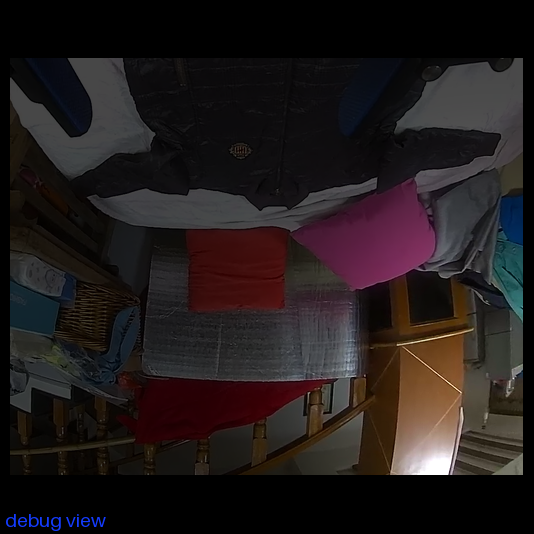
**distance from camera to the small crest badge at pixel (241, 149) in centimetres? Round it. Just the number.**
59

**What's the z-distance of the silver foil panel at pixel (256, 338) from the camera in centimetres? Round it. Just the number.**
129

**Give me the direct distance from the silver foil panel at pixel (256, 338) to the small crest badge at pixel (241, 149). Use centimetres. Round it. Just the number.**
89

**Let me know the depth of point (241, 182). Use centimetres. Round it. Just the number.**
72

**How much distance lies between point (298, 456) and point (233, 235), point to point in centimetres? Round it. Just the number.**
421

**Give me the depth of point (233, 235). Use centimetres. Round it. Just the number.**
111

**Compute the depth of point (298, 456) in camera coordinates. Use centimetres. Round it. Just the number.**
390

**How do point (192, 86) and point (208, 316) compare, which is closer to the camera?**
point (192, 86)

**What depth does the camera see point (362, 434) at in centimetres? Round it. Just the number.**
134

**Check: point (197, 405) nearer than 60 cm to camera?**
No

